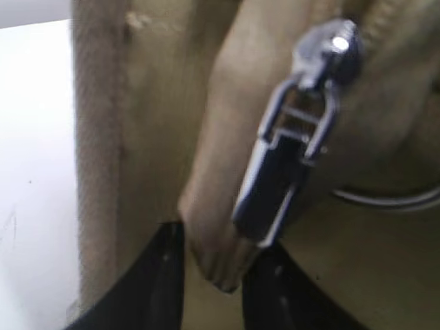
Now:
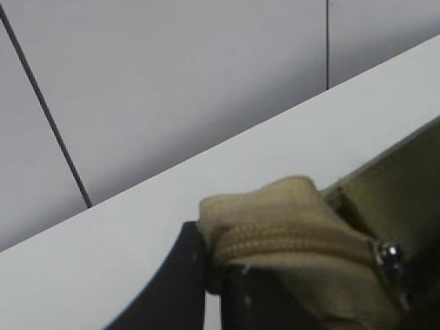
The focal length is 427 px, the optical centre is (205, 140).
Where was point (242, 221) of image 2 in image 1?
moved
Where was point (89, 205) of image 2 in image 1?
out of view
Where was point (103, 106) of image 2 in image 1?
out of view
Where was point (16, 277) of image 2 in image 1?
out of view
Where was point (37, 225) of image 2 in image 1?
out of view
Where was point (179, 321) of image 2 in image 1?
on the gripper
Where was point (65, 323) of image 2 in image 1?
out of view
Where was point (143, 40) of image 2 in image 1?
out of view
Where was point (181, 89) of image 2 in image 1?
out of view
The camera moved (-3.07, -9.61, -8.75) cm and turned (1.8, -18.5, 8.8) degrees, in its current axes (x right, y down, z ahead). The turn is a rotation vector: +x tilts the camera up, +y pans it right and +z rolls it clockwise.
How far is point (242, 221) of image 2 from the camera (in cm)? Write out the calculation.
Same point in image 1: it moved, so can't triangulate
Depth by eye ≈ 10.3 cm
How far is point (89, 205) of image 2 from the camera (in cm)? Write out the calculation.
Same point in image 1: out of view, so can't triangulate
Depth by eye ≈ 48.5 cm
